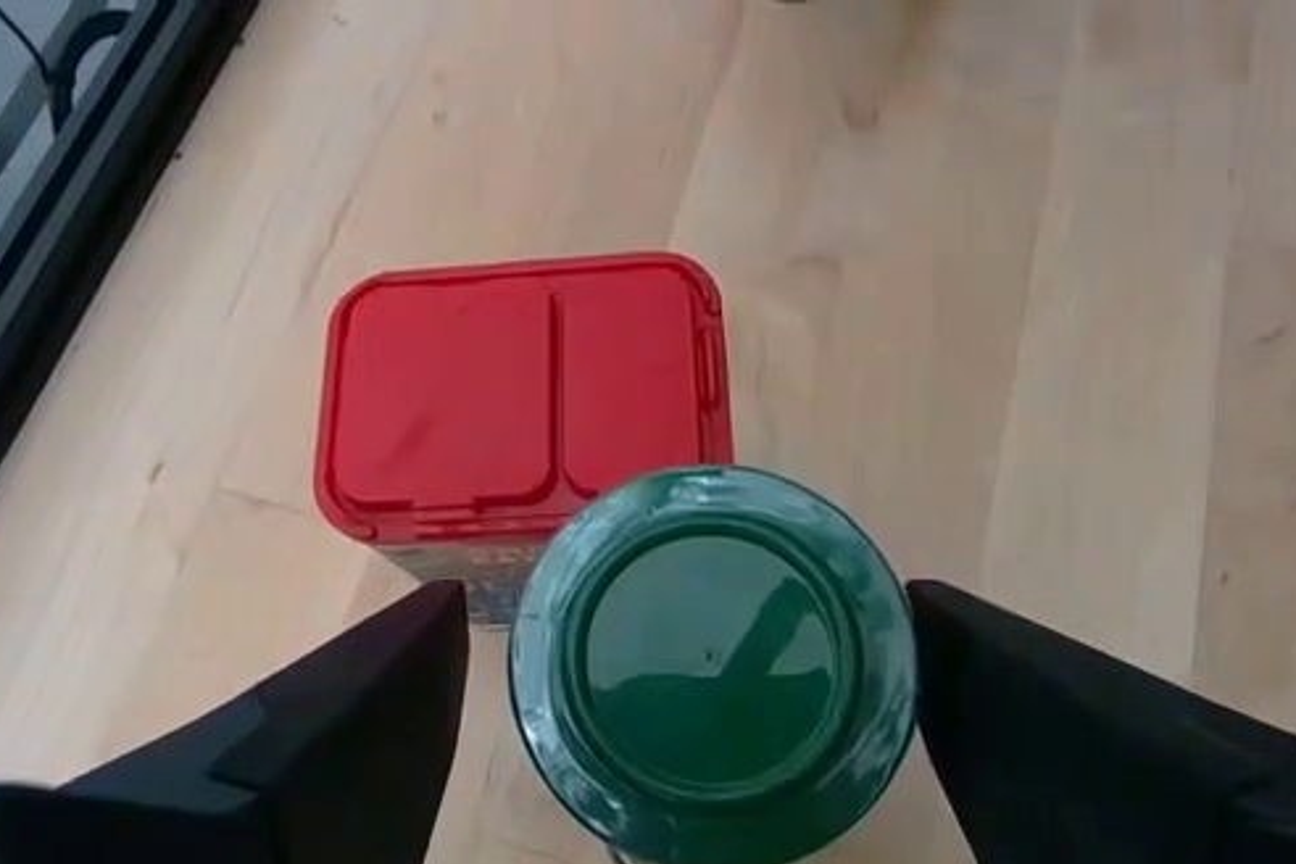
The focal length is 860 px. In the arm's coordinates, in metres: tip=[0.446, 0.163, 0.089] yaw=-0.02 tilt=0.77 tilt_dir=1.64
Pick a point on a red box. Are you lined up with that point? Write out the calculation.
Red box: at (522, 372)
Where the gripper would land, going straight down: (681, 631)
Error right in the picture ≈ -0.023 m
Error up in the picture ≈ 0.043 m
Picture right, in the arm's axes = (cos(yaw), sin(yaw)) = (cos(-0.02), sin(-0.02)) = (1.000, -0.020)
Picture up, in the arm's axes = (-sin(yaw), cos(yaw)) = (0.020, 1.000)
Move = error right * picture right + error up * picture up = -0.023 * (1.000, -0.020) + 0.043 * (0.020, 1.000) = (-0.022, 0.043) m
Target = tip + move = (0.446, 0.163) + (-0.022, 0.043) = (0.424, 0.206) m
Length of the move = sqrt((-0.022)^2 + 0.043^2) = 0.048 m
Lined up (within 0.02 m)? 0.048 >= 0.02, so no
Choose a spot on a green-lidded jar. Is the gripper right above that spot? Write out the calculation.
Green-lidded jar: at (715, 657)
Where the gripper would land, going straight down: (681, 631)
Error right in the picture ≈ 0.003 m
Error up in the picture ≈ -0.007 m
Picture right, in the arm's axes = (cos(yaw), sin(yaw)) = (cos(-0.02), sin(-0.02)) = (1.000, -0.020)
Picture up, in the arm's axes = (-sin(yaw), cos(yaw)) = (0.020, 1.000)
Move = error right * picture right + error up * picture up = 0.003 * (1.000, -0.020) + (-0.007) * (0.020, 1.000) = (0.003, -0.007) m
Target = tip + move = (0.446, 0.163) + (0.003, -0.007) = (0.449, 0.156) m
Length of the move = sqrt(0.003^2 + (-0.007)^2) = 0.008 m
Lined up (within 0.02 m)? 0.008 < 0.02, so yes
